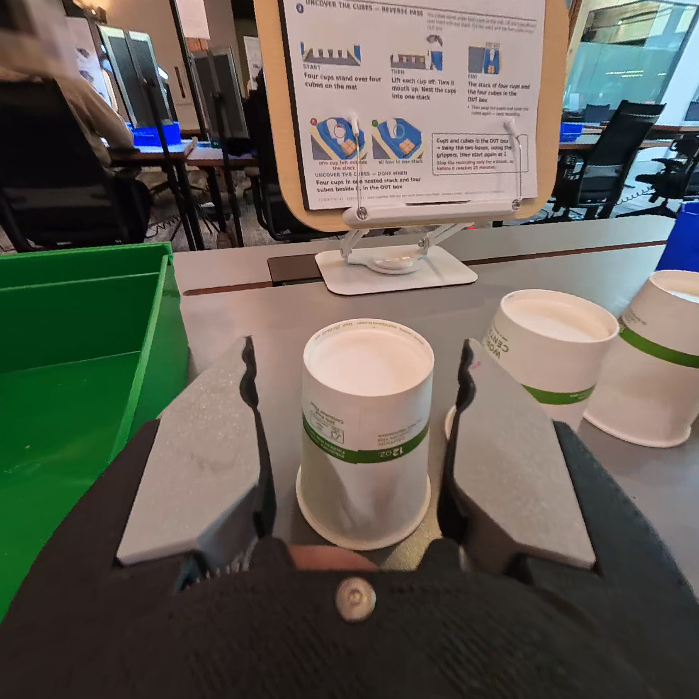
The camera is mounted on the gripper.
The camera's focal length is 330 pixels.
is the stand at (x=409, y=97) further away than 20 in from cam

No

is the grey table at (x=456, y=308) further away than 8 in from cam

Yes

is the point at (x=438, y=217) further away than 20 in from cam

No

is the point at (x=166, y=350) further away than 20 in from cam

No

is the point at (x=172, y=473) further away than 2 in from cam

Yes

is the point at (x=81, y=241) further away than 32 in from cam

Yes

